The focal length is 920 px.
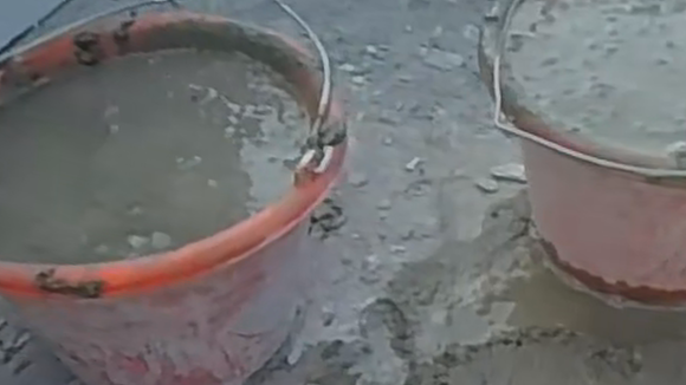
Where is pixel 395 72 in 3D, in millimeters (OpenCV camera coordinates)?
(48, -109, 838)

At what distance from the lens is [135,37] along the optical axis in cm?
62.0

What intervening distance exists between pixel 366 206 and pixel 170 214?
0.766 ft

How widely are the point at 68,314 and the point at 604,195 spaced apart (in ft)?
1.018

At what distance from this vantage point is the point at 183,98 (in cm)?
57.5

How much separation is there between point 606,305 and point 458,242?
118 millimetres

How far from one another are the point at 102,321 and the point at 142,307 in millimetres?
27

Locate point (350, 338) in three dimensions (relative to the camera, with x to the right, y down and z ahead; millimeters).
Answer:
(5, 97, 604)

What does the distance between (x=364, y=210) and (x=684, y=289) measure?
242 millimetres

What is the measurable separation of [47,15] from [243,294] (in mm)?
555

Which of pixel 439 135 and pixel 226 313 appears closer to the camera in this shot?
pixel 226 313

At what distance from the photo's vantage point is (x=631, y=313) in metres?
0.590

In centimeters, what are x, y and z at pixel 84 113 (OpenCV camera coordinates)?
(-16.2, -4.9, 58.5)

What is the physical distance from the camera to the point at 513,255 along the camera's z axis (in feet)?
2.125

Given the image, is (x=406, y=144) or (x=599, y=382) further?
(x=406, y=144)

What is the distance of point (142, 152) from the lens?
1.765 ft

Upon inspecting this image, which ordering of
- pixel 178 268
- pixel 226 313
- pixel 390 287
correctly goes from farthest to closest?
pixel 390 287
pixel 226 313
pixel 178 268

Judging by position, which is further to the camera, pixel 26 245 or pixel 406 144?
pixel 406 144

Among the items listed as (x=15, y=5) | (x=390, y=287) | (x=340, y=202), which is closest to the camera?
(x=390, y=287)

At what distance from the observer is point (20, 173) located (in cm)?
54.9

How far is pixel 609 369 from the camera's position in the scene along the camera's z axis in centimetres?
55.2

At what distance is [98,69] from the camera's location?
2.046 ft

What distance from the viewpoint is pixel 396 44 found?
0.873 meters
